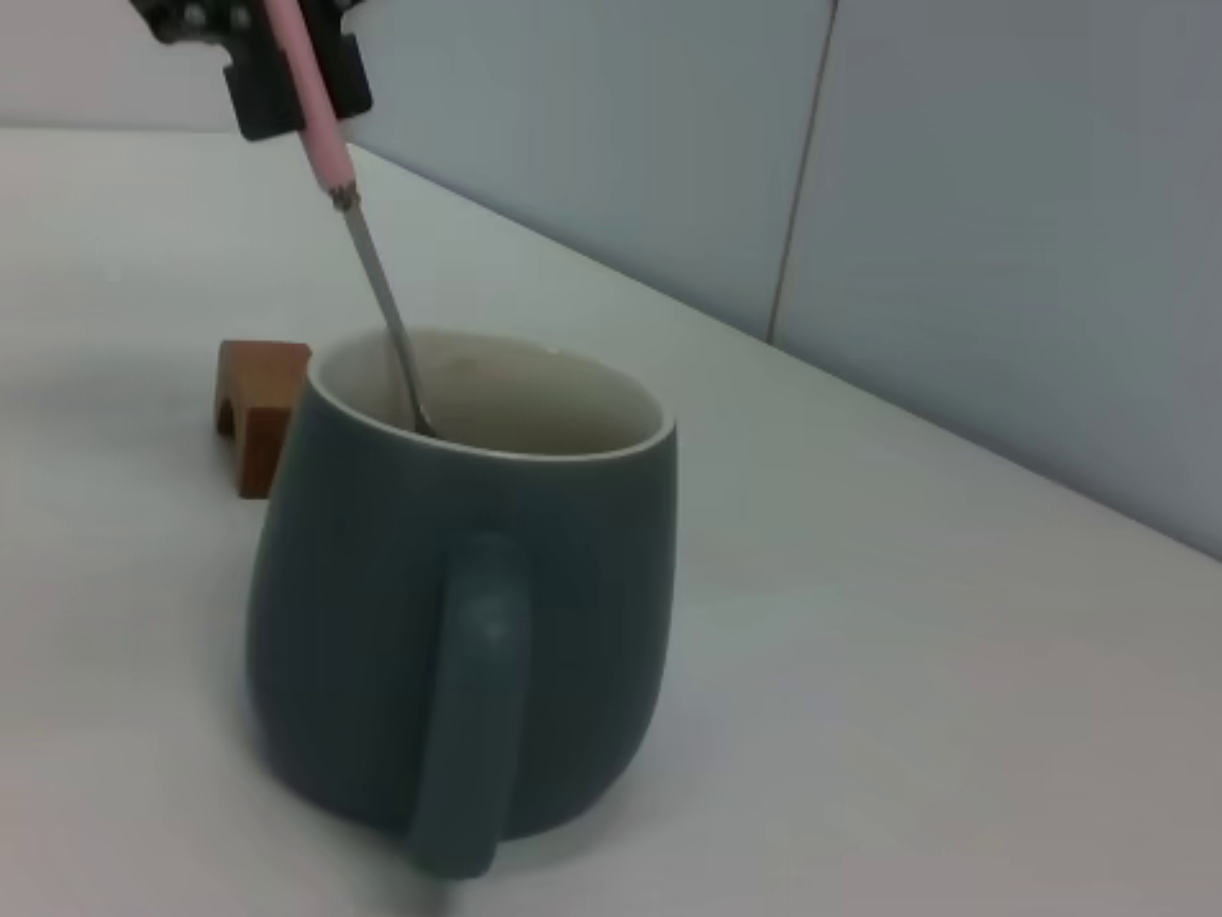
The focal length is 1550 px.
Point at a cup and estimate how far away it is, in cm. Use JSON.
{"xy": [462, 590], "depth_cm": 28.5}
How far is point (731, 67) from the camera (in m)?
0.737
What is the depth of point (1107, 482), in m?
0.592
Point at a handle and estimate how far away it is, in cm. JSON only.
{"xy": [475, 733], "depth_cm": 27.4}
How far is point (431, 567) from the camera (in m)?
0.298
